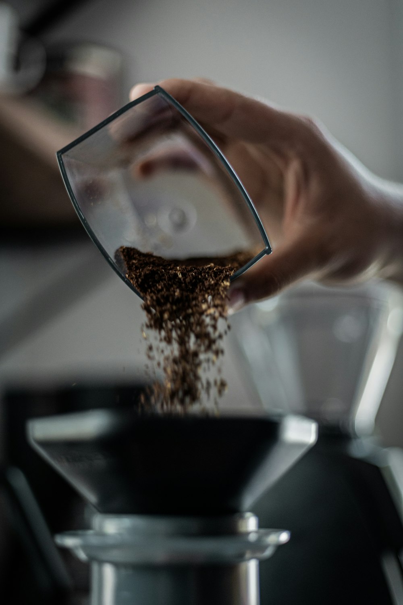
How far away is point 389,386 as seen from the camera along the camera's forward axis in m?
1.13

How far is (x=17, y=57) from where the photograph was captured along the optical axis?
1073 mm

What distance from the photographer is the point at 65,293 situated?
127 centimetres

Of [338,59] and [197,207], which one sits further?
[338,59]

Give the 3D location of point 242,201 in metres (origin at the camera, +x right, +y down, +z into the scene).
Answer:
(0.03, -0.07, 0.43)

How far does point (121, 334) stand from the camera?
49.7 inches

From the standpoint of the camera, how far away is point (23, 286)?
4.22 ft

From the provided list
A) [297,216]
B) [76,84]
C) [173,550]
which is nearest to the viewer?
[173,550]

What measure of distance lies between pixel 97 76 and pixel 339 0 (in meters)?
0.52

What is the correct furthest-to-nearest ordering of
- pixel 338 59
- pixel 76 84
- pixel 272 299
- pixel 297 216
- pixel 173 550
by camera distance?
pixel 338 59
pixel 76 84
pixel 272 299
pixel 297 216
pixel 173 550

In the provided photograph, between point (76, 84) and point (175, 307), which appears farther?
point (76, 84)

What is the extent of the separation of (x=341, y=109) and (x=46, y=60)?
1.83ft

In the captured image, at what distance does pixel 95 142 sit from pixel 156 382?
14 cm

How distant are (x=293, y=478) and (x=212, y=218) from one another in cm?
21

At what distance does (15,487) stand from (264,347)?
0.35 m

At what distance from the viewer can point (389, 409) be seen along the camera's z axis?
1.12m

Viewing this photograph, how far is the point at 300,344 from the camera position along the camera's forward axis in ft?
2.70

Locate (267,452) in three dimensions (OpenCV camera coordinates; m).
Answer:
(0.04, 0.08, 0.34)

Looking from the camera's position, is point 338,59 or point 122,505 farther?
point 338,59

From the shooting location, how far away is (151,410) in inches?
15.8

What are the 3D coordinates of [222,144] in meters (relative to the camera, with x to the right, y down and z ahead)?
(0.02, -0.12, 0.51)

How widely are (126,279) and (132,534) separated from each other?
15cm

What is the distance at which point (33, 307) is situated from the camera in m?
1.24
